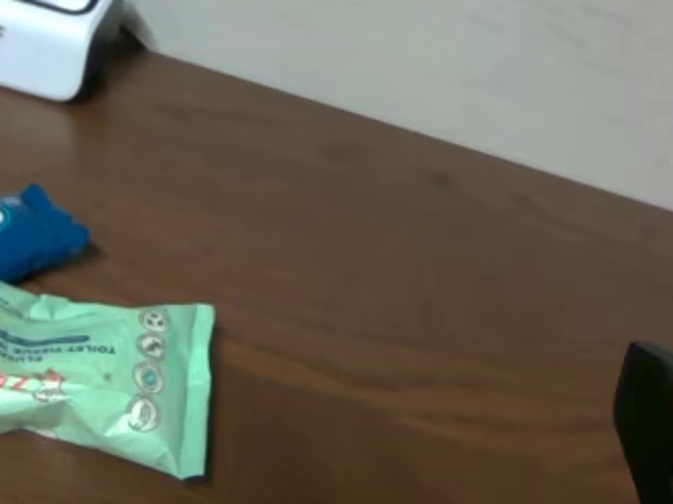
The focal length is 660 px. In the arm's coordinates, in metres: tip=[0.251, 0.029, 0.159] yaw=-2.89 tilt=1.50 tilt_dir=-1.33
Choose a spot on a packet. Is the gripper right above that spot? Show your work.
Packet: pixel (78, 372)
Spot straight below the gripper: below the image
Offset right in the image ≈ -0.048 m
Offset up in the image ≈ 0.122 m
Image right, in the arm's axes = (cos(yaw), sin(yaw)) = (cos(-2.89), sin(-2.89)) = (-0.969, -0.249)
Image up, in the arm's axes = (-sin(yaw), cos(yaw)) = (0.249, -0.969)
Move = offset right * image right + offset up * image up = -0.048 * (-0.969, -0.249) + 0.122 * (0.249, -0.969) = (0.077, -0.106) m
New position = tip + move = (0.251, 0.029) + (0.077, -0.106) = (0.328, -0.077) m
Length of the move = sqrt(0.077^2 + (-0.106)^2) = 0.131 m
Lined up (within 0.02 m)? 0.131 >= 0.02, so no
